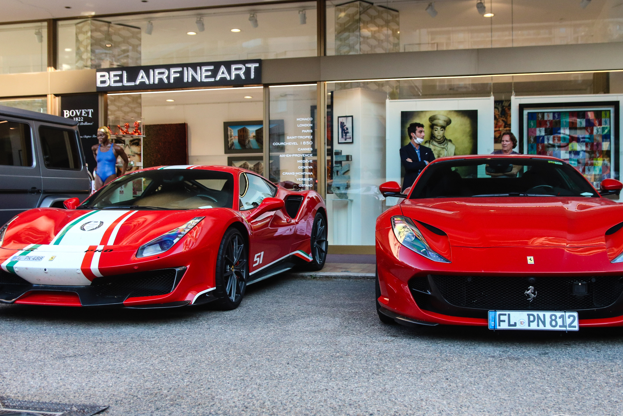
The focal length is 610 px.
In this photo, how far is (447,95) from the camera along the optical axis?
933 cm

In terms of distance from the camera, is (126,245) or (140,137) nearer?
(126,245)

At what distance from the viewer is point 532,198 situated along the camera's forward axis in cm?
449

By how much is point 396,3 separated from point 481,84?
1.86 m

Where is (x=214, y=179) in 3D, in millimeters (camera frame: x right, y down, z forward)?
(-882, -259, 5611)

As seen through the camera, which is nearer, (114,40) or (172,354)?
(172,354)

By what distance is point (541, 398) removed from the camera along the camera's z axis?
2713 millimetres

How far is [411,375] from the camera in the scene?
3.09m

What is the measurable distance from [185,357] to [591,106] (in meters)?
7.66

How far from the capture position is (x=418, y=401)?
272 centimetres

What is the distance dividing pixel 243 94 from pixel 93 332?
21.8ft

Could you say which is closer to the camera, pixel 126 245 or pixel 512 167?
pixel 126 245

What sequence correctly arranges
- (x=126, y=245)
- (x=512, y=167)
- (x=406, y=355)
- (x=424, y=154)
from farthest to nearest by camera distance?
(x=424, y=154) > (x=512, y=167) > (x=126, y=245) > (x=406, y=355)

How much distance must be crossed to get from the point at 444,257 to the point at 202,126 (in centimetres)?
793

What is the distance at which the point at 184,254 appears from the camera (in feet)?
14.0

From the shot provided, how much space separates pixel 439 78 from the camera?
9.33m

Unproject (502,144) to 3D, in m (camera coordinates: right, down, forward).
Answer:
(2.44, -0.80, 7.73)

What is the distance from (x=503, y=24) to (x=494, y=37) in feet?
0.75

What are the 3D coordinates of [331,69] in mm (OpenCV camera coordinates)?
(320, -2165, 9573)

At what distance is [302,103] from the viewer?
9886mm

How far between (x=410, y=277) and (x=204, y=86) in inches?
289

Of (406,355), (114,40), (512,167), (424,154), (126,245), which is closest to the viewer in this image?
(406,355)

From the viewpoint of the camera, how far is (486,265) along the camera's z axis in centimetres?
345
